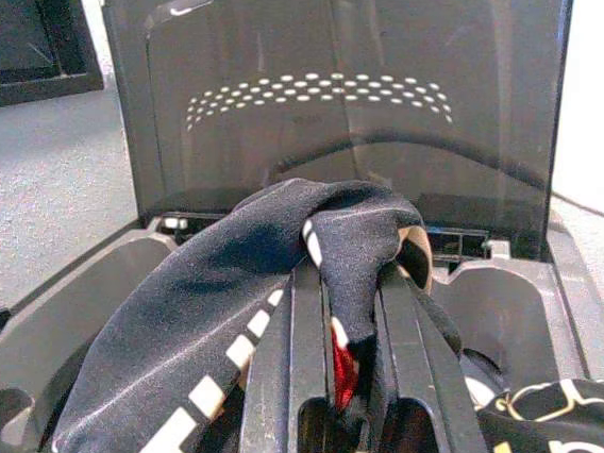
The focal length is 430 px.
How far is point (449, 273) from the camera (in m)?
0.377
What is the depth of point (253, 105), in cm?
42.6
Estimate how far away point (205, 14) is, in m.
0.405
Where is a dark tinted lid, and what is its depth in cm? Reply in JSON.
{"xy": [407, 73], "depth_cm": 36.0}
